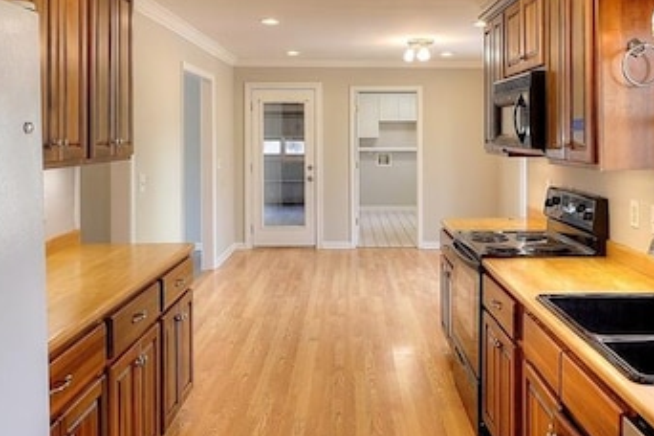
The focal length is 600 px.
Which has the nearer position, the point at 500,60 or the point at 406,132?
the point at 500,60

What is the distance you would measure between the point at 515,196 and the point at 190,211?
3750mm

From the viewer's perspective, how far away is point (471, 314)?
301 cm

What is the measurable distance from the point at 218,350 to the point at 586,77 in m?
3.01

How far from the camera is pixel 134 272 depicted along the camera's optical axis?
266 cm

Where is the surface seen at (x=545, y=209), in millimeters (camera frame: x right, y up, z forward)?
(1319, 58, 3503)

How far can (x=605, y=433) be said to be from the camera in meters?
1.52

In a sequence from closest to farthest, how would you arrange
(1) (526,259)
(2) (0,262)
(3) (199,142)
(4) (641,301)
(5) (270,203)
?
1. (2) (0,262)
2. (4) (641,301)
3. (1) (526,259)
4. (3) (199,142)
5. (5) (270,203)

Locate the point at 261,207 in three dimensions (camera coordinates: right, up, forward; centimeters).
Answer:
(-83, 17, 782)

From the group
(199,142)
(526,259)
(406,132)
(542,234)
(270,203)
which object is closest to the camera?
(526,259)

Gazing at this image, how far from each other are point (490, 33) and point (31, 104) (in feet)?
10.3

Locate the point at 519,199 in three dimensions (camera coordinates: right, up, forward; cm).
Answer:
(216, 22, 654)

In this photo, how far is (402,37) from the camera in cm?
553

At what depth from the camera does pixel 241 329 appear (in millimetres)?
4715

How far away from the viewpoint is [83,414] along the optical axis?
202 centimetres

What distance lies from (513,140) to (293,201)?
187 inches

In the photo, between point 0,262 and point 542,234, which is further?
point 542,234

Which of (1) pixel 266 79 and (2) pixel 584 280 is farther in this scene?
(1) pixel 266 79

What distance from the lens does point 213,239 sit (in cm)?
667

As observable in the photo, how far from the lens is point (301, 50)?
653 centimetres

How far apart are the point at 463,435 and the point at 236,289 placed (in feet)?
10.7

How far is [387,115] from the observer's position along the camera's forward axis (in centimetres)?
934

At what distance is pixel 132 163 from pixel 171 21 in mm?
1299
